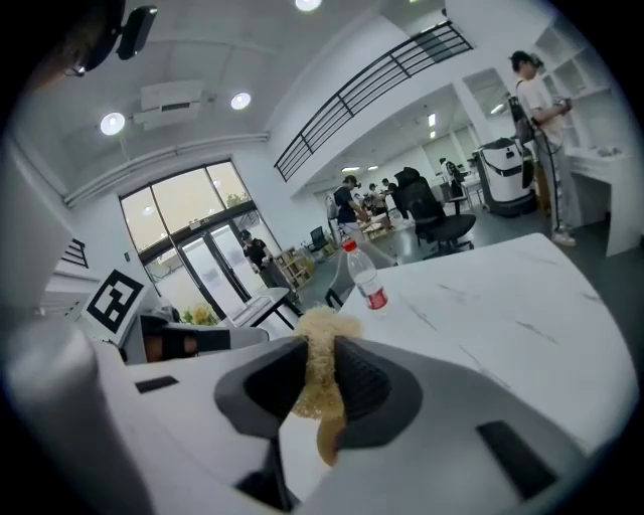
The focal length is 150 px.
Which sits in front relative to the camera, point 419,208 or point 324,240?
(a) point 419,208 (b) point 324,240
(a) point 419,208
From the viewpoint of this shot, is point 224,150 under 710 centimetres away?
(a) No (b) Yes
(b) Yes
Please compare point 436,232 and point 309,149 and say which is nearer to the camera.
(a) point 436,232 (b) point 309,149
(a) point 436,232
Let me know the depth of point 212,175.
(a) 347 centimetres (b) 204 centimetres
(a) 347 centimetres
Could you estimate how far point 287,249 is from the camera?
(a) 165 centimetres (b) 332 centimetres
(b) 332 centimetres
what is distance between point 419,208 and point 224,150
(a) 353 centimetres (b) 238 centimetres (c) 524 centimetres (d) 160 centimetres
(c) 524 centimetres
